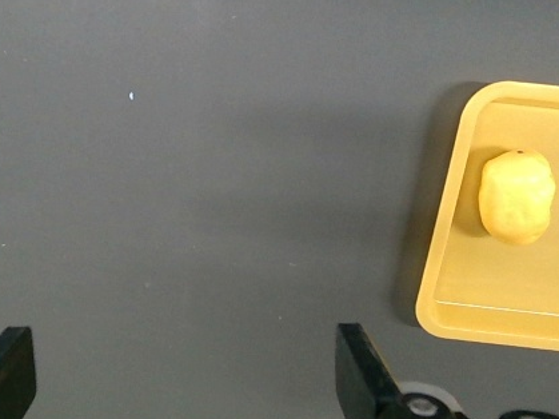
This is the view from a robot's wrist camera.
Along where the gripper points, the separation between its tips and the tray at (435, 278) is 13.3 inches.
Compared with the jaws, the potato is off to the right.
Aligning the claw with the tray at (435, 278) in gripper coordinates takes 8.8 inches to the right and 3.2 inches down.
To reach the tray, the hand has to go right.
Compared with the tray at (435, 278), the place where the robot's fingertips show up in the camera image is lower.
